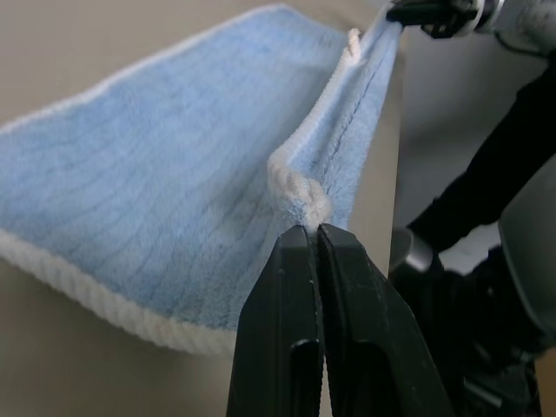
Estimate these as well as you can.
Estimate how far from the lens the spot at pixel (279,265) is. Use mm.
71 millimetres
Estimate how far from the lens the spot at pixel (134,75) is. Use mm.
224 millimetres
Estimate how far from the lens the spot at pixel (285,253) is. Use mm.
75 millimetres
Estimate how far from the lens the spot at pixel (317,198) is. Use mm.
100 millimetres
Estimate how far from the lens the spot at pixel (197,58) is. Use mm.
268 millimetres
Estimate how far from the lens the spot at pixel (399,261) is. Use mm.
433 millimetres
